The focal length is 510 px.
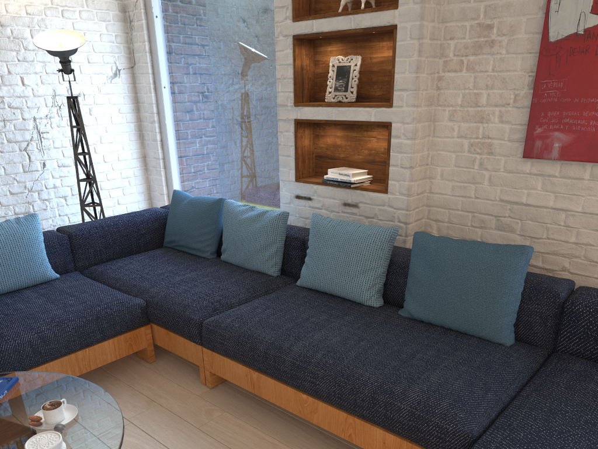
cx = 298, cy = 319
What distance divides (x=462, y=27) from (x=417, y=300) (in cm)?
134

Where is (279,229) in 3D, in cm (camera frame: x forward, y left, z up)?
(297, 11, 53)

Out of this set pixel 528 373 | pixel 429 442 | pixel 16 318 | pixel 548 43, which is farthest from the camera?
pixel 16 318

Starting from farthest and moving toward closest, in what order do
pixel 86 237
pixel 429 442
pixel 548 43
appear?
1. pixel 86 237
2. pixel 548 43
3. pixel 429 442

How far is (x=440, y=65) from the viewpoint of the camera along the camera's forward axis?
2570 mm

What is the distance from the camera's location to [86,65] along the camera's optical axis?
13.0ft

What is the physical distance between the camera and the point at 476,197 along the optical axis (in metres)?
2.67

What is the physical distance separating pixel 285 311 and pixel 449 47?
5.03 feet

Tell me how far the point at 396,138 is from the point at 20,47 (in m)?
2.81

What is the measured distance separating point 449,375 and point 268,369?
0.78 m

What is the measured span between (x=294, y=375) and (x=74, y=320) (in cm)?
120

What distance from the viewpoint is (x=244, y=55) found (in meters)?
3.52

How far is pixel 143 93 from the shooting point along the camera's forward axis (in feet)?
13.9

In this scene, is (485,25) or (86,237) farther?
(86,237)

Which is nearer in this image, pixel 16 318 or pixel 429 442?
pixel 429 442

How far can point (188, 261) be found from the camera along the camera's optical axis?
3313 mm

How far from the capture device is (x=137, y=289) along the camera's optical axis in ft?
9.60

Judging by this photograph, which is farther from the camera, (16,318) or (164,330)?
(164,330)

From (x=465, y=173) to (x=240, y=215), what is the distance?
1.32 meters

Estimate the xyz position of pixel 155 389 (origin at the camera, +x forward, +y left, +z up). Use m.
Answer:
(2.69, 0.76, -0.37)

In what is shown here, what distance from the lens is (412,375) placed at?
1.94m

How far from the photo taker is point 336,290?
8.65 ft

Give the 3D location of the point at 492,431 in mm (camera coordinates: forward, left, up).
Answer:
(1696, -643, -371)
